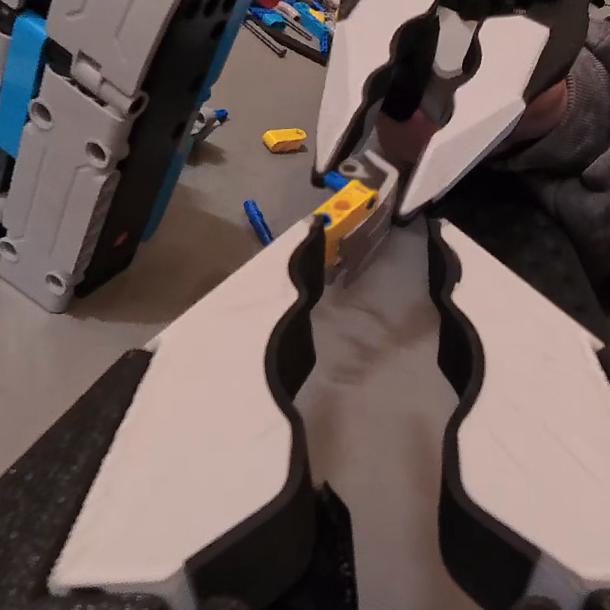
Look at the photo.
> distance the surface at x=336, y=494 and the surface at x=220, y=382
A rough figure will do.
~12cm
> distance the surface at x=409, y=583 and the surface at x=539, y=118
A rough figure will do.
~22cm
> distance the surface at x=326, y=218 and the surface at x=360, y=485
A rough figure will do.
~9cm
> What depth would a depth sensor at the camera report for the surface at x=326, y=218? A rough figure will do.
~16cm
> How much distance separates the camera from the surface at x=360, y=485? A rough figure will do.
~20cm
